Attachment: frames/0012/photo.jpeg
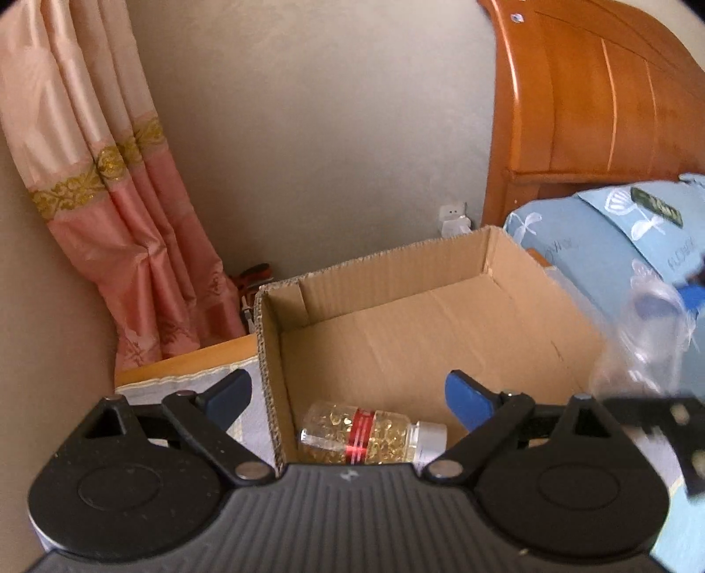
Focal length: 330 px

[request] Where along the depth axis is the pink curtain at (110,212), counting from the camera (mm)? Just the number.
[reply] 364
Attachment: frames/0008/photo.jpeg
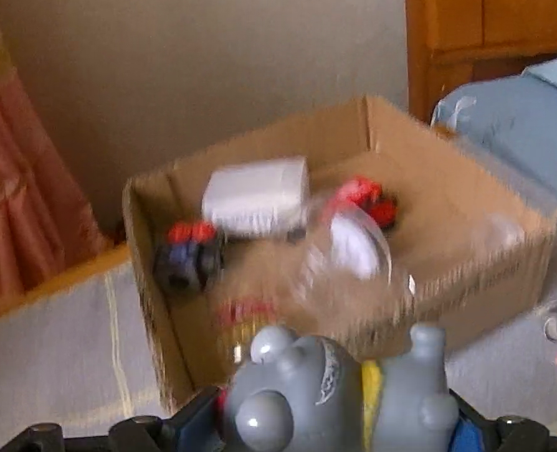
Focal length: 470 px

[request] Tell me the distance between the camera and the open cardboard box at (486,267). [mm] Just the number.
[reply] 236
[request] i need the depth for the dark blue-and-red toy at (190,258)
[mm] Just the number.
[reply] 340
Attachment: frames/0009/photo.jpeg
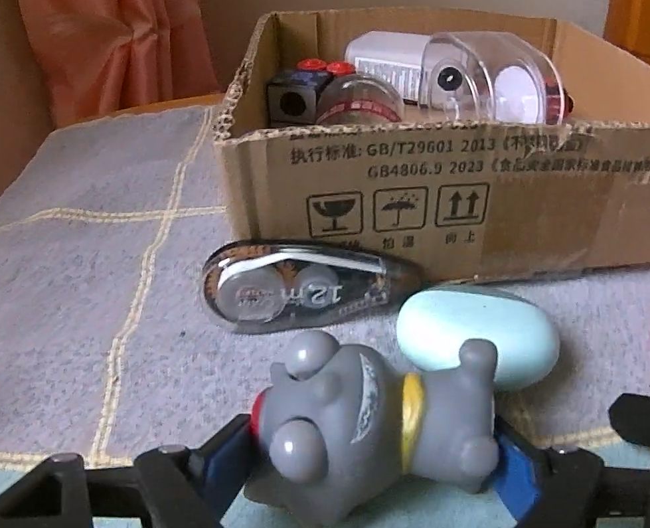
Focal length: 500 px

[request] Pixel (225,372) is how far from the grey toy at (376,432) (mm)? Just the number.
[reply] 82
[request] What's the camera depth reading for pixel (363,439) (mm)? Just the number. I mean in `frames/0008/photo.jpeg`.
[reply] 114
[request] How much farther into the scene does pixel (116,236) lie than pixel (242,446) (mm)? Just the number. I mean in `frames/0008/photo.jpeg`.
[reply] 834
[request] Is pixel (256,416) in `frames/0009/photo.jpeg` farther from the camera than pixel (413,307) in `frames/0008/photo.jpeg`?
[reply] No.
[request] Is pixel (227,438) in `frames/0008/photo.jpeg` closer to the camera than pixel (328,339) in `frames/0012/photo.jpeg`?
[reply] Yes.
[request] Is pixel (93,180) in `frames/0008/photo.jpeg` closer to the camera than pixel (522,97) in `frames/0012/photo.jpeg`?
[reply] No.
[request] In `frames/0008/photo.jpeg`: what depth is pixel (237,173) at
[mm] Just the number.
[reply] 395
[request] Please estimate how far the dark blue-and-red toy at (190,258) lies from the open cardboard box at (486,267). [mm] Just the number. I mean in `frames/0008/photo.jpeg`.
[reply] 207
